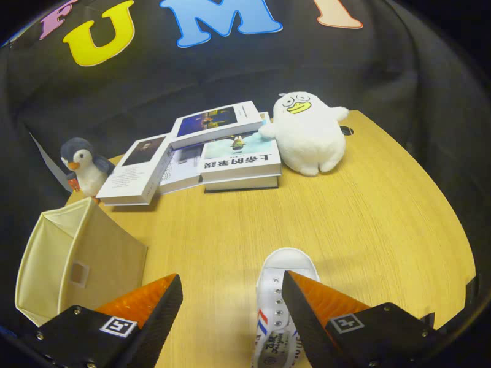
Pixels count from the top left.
Distance from camera: which is greater, the beige storage box located at (78, 265) or the wooden tabletop located at (372, 216)?
wooden tabletop
Distance from camera: which is greater, the point at (385, 136) or the point at (336, 323)?
point at (385, 136)
Distance from camera: which is greater, the point at (373, 169) or the point at (297, 83)?
point at (297, 83)
Distance from camera: which is greater, the point at (119, 271) or the white shoe located at (275, 320)?
point at (119, 271)
distance camera the point at (354, 266)
Use mm.
259
Between the white shoe located at (275, 320) and the wooden tabletop located at (372, 216), what's the distance in mm?
265
what depth is the point at (121, 257) at
Use mm.
269
Estimate how far the point at (121, 257) lies from the beige storage box located at (78, 265) in the physical scene. Use mm.
100
